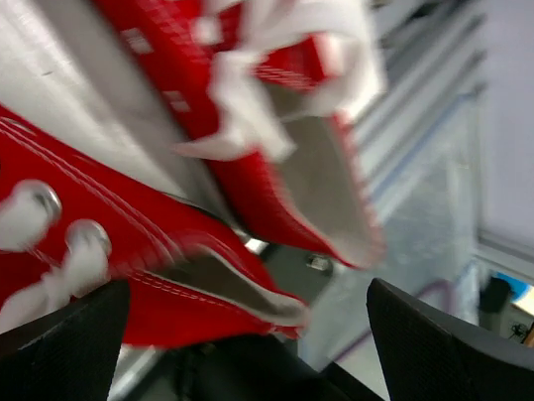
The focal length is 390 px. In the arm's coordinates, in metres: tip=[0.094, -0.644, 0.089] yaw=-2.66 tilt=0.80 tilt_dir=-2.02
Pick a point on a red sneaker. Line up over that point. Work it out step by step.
Red sneaker: at (29, 205)
Going straight down, the gripper lands at: (170, 236)
Error right in the picture ≈ -0.067 m
Error up in the picture ≈ 0.050 m
Picture right, in the arm's axes = (cos(yaw), sin(yaw)) = (cos(-2.66), sin(-2.66)) = (-0.886, -0.463)
Picture up, in the arm's axes = (-sin(yaw), cos(yaw)) = (0.463, -0.886)
Move = error right × picture right + error up × picture up = -0.067 × (-0.886, -0.463) + 0.050 × (0.463, -0.886) = (0.083, -0.013) m
Goal = tip + move = (0.094, -0.644) + (0.083, -0.013) = (0.177, -0.657) m
Distance to move = √(0.083² + (-0.013)²) = 0.084 m
Lined up already (within 0.02 m)? 0.084 ≥ 0.02, so no
